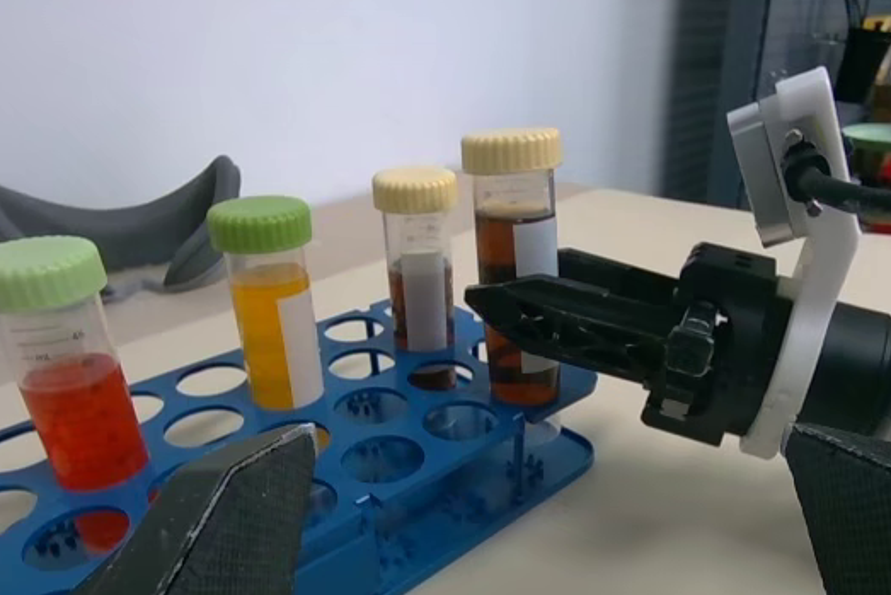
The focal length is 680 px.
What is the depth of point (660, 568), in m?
0.240
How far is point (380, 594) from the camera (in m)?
0.229
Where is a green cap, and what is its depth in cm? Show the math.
Pixel: (252, 224)
Endpoints: (208, 225), (310, 225)
Span in pixels = 310 - 208 = 102 px
Real span ~ 3.3 cm
Distance = focal length * real span / span in pixels = 680 * 3.3 / 102 = 22.0 cm
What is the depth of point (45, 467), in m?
0.227
